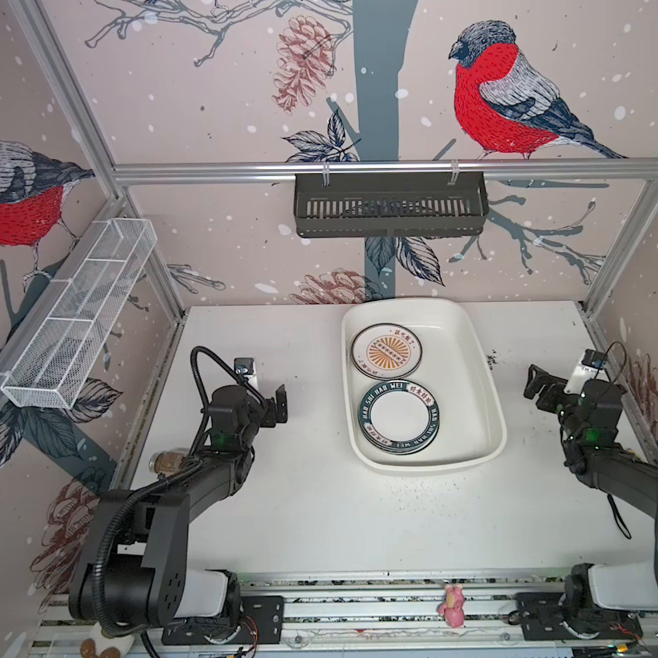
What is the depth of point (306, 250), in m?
1.130
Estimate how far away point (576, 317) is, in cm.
121.6
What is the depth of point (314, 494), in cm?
92.2
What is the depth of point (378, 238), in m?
1.118
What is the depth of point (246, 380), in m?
0.776
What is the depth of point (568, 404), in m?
0.794
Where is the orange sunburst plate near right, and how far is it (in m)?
(380, 350), 1.117 m
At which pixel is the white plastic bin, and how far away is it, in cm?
(473, 433), 96.7 cm
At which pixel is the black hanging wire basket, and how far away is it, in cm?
(334, 212), 107.4 cm
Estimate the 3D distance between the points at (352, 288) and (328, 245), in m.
0.156
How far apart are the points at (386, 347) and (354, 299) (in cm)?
21.4
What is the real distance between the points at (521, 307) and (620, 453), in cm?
63.3
